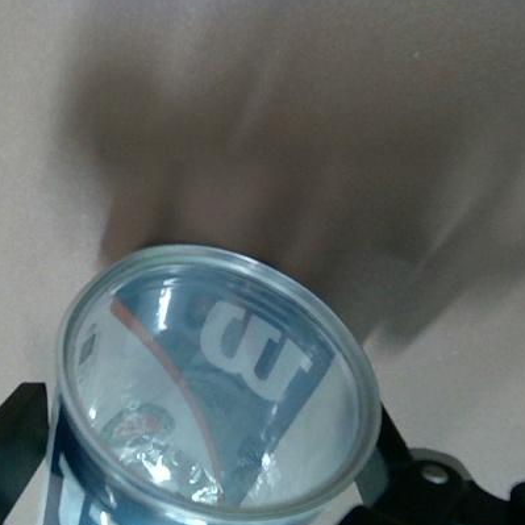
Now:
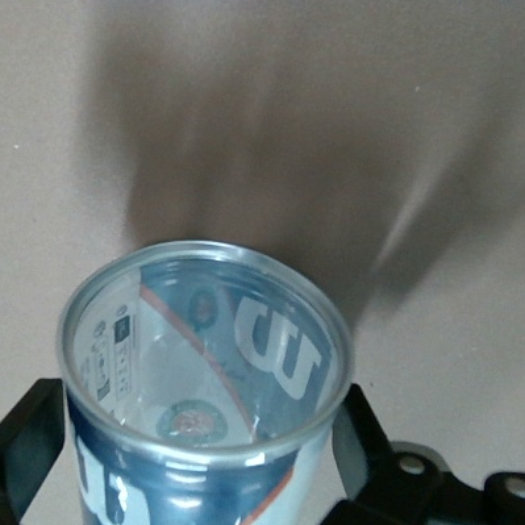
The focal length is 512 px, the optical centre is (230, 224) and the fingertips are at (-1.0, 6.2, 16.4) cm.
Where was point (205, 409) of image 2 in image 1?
[153, 411]
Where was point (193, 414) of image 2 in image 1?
[140, 417]
